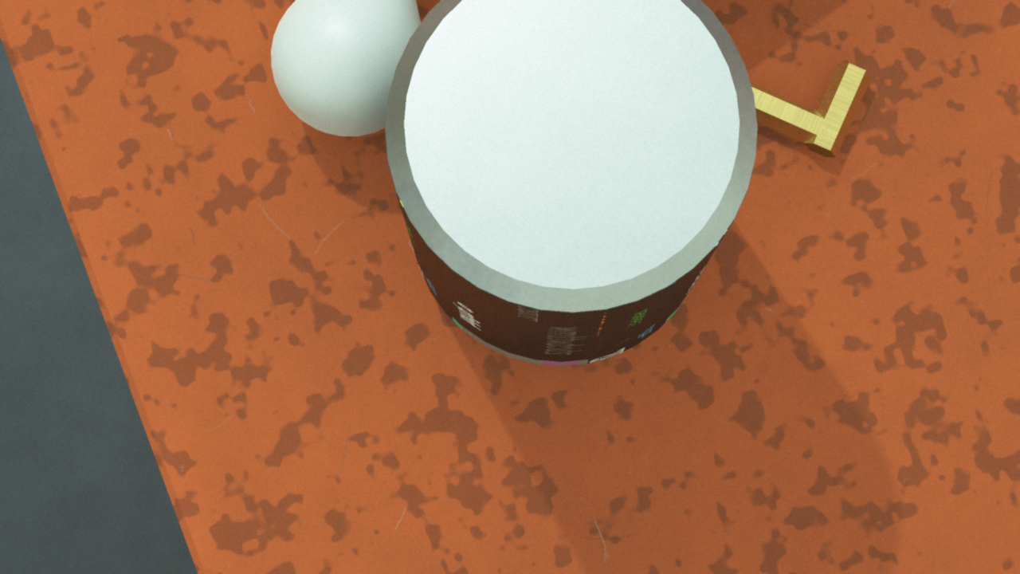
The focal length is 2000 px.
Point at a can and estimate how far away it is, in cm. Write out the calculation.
Location: (568, 166)
Endpoints: (394, 182), (748, 182)
Span in the image = 748 − 394 = 354 px
True span ≈ 7.0 cm
Distance = focal length × true span / span in the image = 2000 × 7.0 / 354 = 39.5 cm
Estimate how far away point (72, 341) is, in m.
1.357
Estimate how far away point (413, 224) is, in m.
0.394
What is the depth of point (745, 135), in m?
0.394
